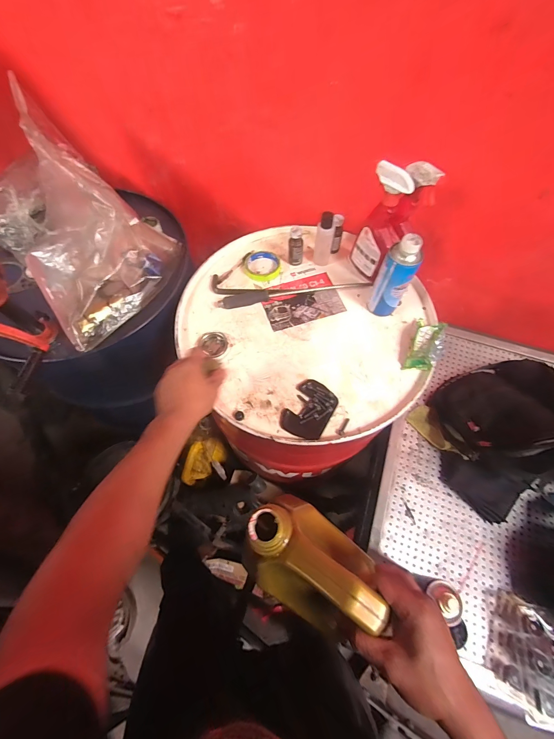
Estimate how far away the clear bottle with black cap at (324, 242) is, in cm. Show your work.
Edge pixels: (328, 211), (320, 266)
Actual span parallel to the image plane ≈ 12.9 cm
Span in the image = √((328 − 320)² + (266 − 211)²) = 56 px
Focal length ≈ 310 px
Distance = focal length × actual span ÷ span in the image = 310 × 12.9 ÷ 56 = 71.4 cm
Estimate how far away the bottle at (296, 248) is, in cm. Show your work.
Edge pixels: (296, 226), (295, 266)
Actual span parallel to the image plane ≈ 9.3 cm
Span in the image = √((296 − 295)² + (266 − 226)²) = 40 px
Distance = focal length × actual span ÷ span in the image = 310 × 9.3 ÷ 40 = 72.1 cm
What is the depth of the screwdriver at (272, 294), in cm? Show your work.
Edge pixels: (220, 306), (371, 283)
Actual span parallel to the image plane ≈ 35.6 cm
Span in the image = √((371 − 220)² + (306 − 283)²) = 153 px
Distance = focal length × actual span ÷ span in the image = 310 × 35.6 ÷ 153 = 72.1 cm
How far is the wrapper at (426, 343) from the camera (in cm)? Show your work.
Edge pixels: (438, 323), (421, 370)
Actual span parallel to the image plane ≈ 10.5 cm
Span in the image = √((438 − 421)² + (370 − 323)²) = 50 px
Distance = focal length × actual span ÷ span in the image = 310 × 10.5 ÷ 50 = 65.1 cm
